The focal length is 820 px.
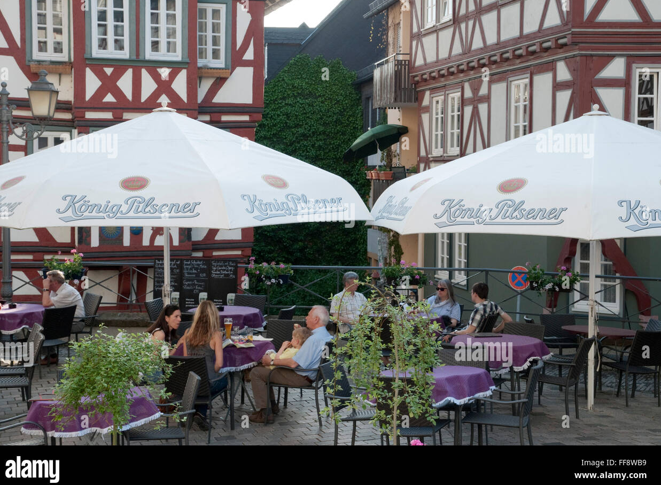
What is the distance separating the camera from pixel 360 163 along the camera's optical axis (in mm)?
30040

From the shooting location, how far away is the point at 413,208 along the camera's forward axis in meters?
7.64

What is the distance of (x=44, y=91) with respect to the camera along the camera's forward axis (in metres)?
12.4

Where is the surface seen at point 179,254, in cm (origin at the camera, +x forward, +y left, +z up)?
(2015, 372, -30)

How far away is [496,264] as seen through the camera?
1895 cm

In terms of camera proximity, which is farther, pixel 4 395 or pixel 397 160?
pixel 397 160

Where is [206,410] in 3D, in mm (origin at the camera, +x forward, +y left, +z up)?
(8603, 1307, -1774)

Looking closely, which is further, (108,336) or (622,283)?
(622,283)

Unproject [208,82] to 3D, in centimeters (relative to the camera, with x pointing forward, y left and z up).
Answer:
(2096, 315, 413)

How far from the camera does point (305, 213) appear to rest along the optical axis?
7.81 m

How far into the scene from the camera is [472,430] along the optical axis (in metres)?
7.63

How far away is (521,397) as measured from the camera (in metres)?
9.43

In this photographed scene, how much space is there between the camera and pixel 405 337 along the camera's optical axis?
5854mm

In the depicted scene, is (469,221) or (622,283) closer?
(469,221)

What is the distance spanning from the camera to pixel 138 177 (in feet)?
24.2

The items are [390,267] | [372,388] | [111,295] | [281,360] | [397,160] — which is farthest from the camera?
[397,160]

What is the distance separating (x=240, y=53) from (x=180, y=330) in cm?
1277

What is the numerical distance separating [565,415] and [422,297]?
14659 millimetres

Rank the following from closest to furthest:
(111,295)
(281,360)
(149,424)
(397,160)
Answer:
(149,424) < (281,360) < (111,295) < (397,160)

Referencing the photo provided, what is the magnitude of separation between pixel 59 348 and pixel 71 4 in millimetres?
9867

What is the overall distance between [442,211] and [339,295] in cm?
257

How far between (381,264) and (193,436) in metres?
18.6

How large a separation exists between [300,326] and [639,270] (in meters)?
8.70
